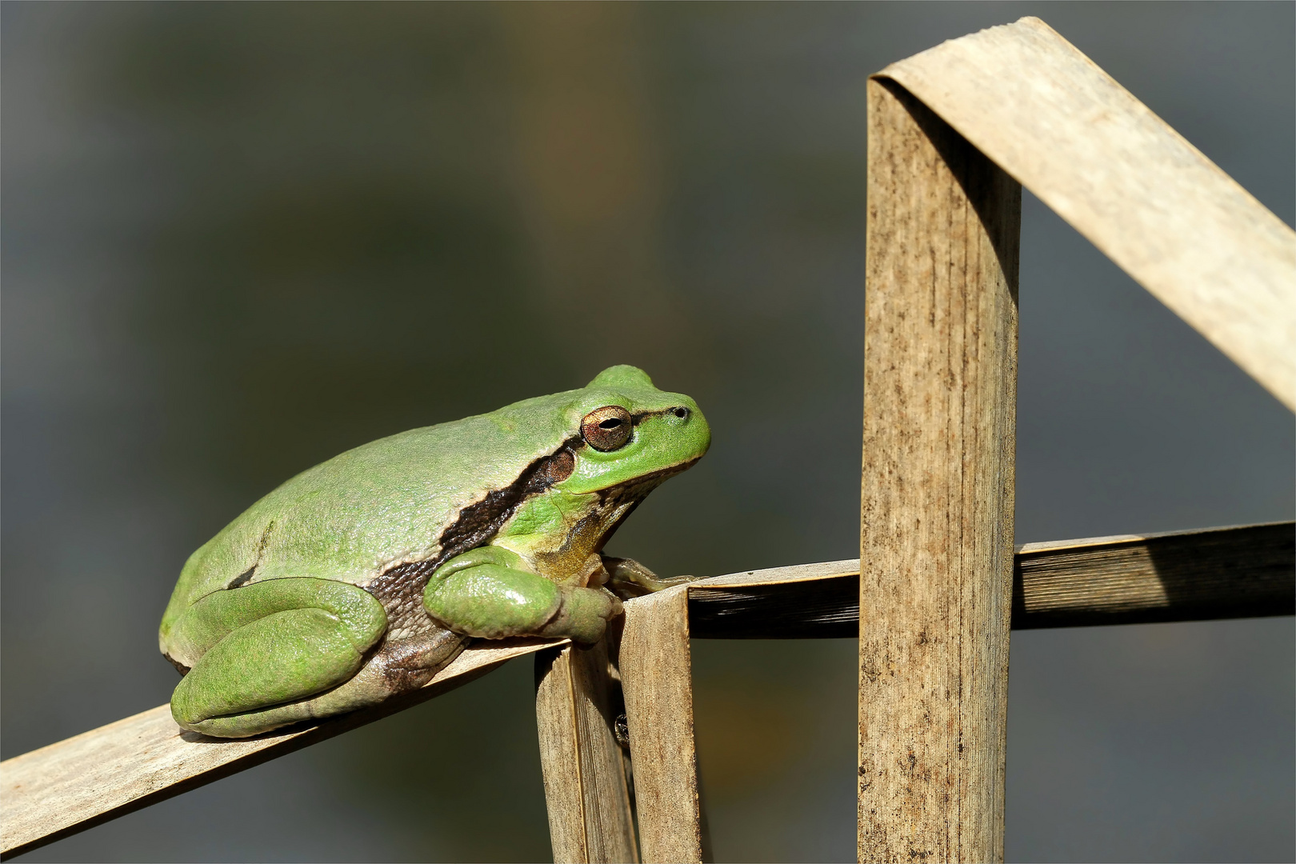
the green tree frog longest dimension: 4.0 cm
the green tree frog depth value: 8.5 cm
